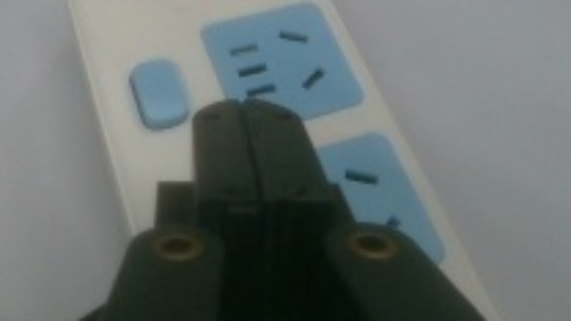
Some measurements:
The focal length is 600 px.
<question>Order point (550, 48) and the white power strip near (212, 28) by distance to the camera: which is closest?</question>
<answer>the white power strip near (212, 28)</answer>
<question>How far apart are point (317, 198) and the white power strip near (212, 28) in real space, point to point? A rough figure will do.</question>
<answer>9cm</answer>
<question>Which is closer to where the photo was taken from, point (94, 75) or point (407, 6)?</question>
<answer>point (94, 75)</answer>
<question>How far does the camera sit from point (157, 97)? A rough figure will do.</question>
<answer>14cm</answer>
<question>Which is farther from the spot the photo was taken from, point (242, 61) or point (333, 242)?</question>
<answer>point (242, 61)</answer>
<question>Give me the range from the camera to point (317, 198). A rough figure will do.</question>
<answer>8cm</answer>
